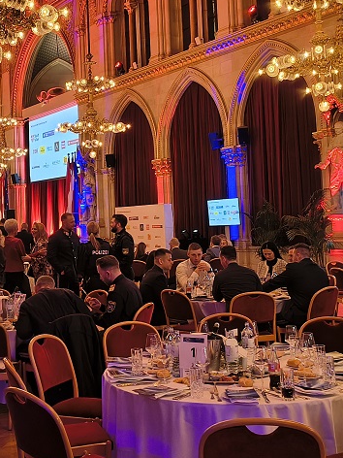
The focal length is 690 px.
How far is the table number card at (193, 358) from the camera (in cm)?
387.9
